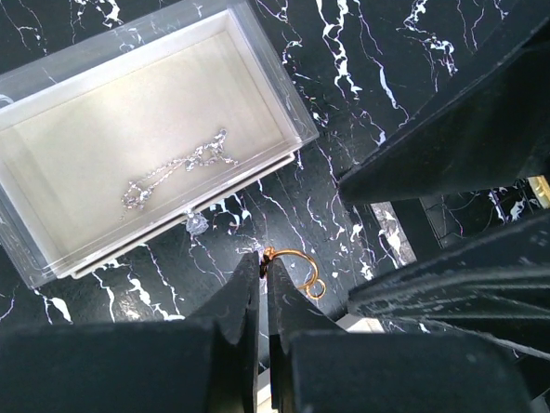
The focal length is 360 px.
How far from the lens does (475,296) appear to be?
96mm

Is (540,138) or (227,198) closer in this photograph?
(540,138)

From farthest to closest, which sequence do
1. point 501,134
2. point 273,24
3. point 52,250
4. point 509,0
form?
point 509,0, point 273,24, point 52,250, point 501,134

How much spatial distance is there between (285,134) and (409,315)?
24.2 centimetres

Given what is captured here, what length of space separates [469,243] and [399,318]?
0.038 metres

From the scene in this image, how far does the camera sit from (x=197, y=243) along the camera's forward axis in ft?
1.192

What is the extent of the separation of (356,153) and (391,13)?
0.171m

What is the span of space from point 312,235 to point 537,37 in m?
0.305

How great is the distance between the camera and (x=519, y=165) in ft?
0.433

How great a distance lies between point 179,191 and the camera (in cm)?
31.8

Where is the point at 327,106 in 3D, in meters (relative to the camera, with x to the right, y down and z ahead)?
(0.057, -0.109, 0.399)

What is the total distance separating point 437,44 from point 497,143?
37.2 centimetres

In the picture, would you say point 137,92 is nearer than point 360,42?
Yes

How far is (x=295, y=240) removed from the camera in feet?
1.267

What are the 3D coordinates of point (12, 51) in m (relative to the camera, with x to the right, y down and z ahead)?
(-0.243, -0.143, 0.331)

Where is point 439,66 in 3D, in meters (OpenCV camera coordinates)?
(0.196, -0.166, 0.432)

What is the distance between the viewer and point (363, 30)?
0.411 m

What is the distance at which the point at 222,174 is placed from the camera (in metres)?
0.326

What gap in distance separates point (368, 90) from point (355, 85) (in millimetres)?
17

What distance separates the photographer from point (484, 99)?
11.0 cm

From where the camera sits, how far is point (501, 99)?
0.361 feet

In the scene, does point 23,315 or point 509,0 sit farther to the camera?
point 509,0

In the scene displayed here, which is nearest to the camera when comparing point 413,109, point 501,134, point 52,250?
point 501,134
